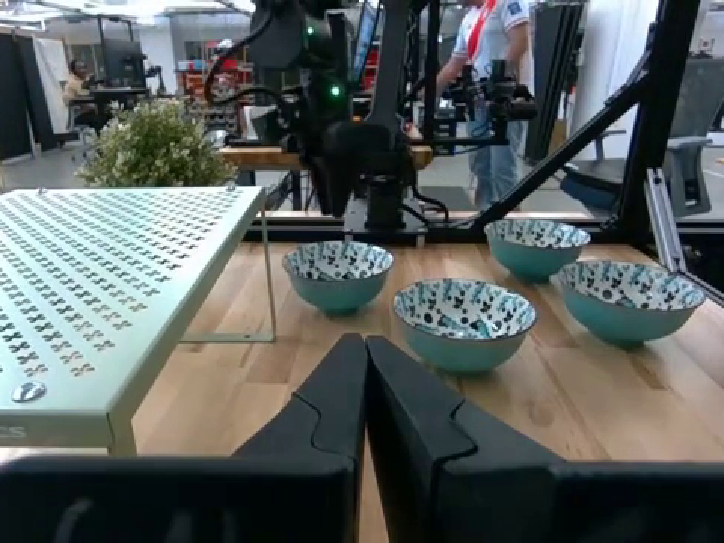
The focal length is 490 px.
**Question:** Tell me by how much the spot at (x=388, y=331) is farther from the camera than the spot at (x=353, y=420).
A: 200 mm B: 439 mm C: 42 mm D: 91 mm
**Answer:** B

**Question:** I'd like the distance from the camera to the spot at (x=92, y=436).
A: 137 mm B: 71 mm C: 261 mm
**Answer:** A

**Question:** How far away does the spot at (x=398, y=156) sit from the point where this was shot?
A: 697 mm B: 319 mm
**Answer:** A

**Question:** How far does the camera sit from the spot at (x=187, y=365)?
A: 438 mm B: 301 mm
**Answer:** A

